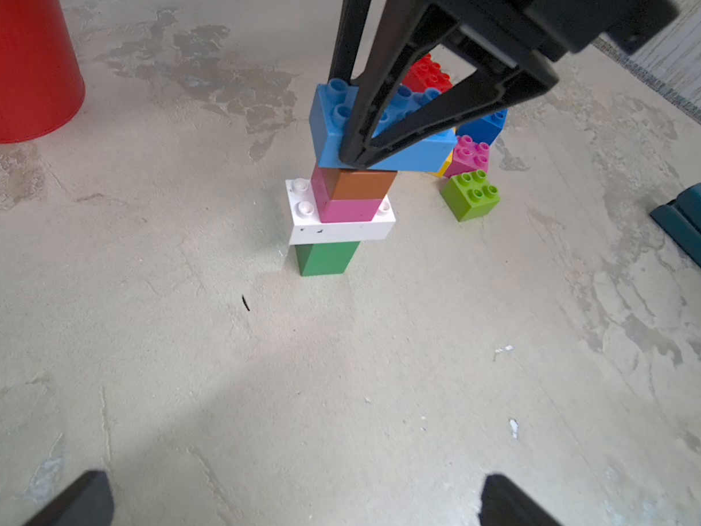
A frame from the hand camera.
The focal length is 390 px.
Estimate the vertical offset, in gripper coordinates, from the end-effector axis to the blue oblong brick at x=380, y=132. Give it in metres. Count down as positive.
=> -0.06
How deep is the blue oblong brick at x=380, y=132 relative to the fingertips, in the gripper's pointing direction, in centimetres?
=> 12
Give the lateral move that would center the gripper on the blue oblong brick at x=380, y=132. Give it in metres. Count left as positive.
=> -0.03
